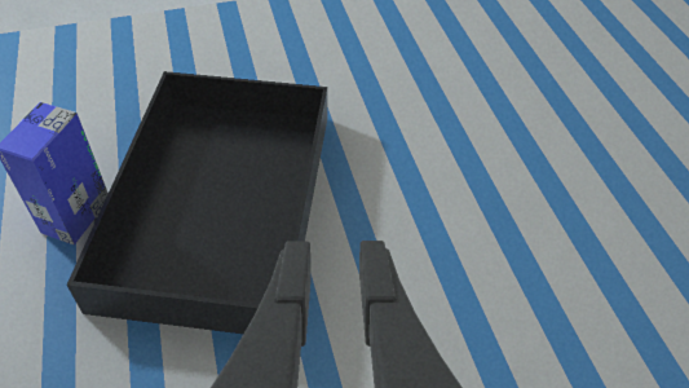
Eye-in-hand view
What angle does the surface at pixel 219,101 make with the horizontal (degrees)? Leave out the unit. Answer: 89
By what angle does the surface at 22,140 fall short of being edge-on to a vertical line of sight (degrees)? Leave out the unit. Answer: 90
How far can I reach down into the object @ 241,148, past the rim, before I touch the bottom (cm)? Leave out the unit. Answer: 2.4
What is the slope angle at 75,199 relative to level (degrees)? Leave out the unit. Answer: 90
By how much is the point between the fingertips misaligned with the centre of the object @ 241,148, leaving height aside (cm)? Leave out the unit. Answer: 14.0
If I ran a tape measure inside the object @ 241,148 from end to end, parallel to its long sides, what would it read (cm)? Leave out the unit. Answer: 13.7
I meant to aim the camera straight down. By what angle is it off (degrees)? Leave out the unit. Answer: 38
